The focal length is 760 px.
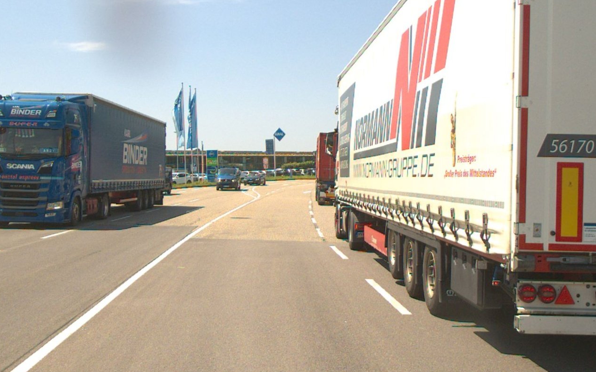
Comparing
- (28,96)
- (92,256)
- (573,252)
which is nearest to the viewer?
(573,252)

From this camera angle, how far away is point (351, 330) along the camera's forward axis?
7.79 m

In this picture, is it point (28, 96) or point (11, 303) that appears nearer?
point (11, 303)

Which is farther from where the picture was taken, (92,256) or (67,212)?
(67,212)

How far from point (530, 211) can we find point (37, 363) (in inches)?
161

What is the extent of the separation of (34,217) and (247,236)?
6489 mm

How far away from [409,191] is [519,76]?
4.24m

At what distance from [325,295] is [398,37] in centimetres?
357

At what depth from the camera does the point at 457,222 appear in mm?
7352

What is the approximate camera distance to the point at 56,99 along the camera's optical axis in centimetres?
2352

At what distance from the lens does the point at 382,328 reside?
25.8 feet

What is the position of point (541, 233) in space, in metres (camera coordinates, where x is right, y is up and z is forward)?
(1.65, -0.31, 5.25)

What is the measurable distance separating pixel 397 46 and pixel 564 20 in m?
5.71

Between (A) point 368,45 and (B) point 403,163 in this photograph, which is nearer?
(B) point 403,163

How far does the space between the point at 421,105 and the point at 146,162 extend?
25.6m

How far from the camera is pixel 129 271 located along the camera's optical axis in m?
12.6

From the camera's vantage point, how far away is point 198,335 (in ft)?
24.5

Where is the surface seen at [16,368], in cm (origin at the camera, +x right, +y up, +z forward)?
(-226, -140, 605)

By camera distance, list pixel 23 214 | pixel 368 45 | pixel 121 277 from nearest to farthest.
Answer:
pixel 121 277 → pixel 368 45 → pixel 23 214

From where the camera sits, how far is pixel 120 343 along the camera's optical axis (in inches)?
279

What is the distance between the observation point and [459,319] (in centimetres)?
819

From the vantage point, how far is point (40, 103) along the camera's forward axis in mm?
22455

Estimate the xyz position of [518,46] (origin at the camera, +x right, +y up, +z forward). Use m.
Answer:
(1.60, 0.97, 5.58)
